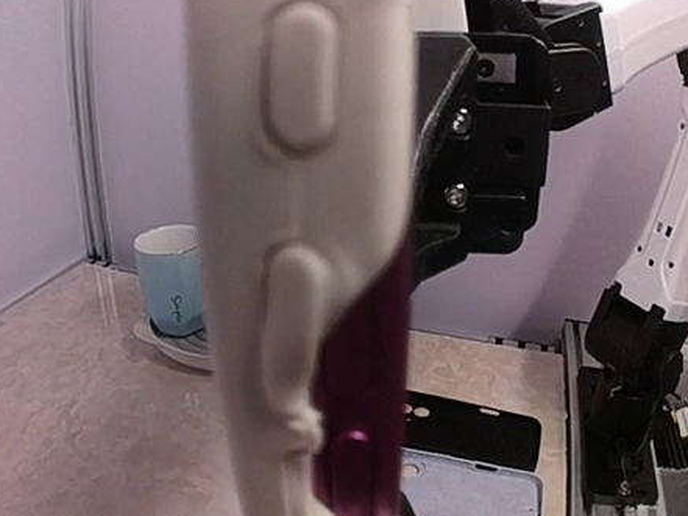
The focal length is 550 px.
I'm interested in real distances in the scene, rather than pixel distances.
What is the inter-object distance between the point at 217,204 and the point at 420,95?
8.6cm

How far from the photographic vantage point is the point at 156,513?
392 mm

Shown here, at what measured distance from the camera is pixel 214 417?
0.508 metres

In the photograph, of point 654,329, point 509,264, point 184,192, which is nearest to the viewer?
point 654,329

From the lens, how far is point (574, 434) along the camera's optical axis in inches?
19.16

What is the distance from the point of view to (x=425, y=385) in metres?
0.567

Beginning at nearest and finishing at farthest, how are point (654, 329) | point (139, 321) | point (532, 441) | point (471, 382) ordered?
point (654, 329) → point (532, 441) → point (471, 382) → point (139, 321)

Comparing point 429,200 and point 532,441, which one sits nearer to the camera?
point 429,200

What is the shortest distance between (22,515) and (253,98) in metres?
0.473

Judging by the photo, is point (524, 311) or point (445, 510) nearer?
point (445, 510)

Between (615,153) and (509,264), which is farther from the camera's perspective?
(509,264)

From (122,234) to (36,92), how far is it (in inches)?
11.03

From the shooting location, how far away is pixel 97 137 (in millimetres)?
804

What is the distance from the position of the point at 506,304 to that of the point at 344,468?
2.270 feet

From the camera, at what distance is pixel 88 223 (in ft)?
2.776

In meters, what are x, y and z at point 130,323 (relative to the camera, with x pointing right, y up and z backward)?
(-0.266, -0.083, -0.650)

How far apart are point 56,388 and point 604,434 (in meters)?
0.554

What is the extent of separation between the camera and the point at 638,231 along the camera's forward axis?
61.3 centimetres

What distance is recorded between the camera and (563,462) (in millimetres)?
456

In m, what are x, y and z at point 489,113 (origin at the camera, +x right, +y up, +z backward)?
(0.043, 0.042, -0.154)

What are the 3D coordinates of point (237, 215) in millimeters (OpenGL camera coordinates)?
(-8, 3, -43)

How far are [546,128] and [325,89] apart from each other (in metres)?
0.132

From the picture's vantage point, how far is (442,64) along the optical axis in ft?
0.415
